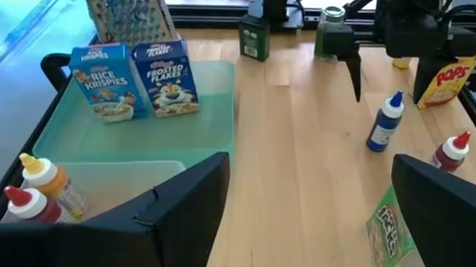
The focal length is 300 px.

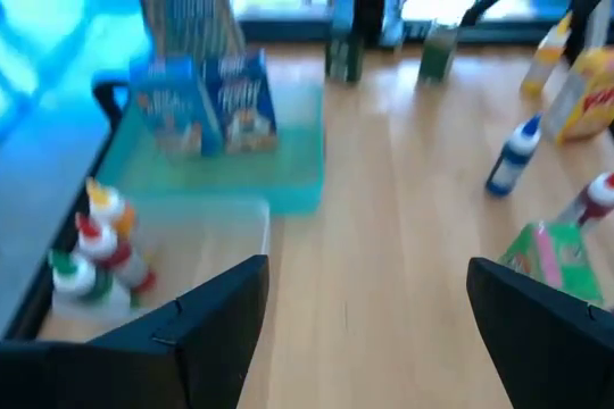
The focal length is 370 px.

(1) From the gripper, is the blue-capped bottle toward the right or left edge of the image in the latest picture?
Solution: right
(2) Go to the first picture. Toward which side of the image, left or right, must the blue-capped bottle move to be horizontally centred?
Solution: left
